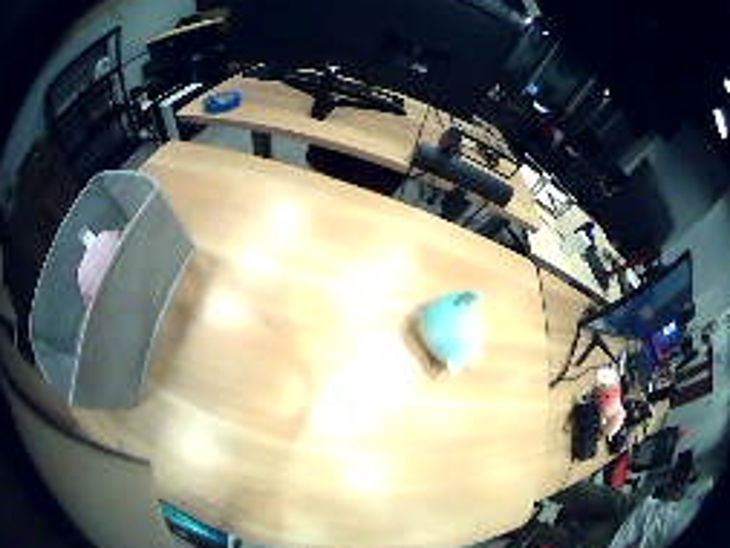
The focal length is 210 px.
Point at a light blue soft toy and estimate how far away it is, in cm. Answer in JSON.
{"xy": [454, 330], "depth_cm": 31.3}
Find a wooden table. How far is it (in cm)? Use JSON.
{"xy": [330, 379], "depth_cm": 30.7}
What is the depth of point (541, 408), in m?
0.367
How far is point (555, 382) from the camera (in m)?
0.448
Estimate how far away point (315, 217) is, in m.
0.441
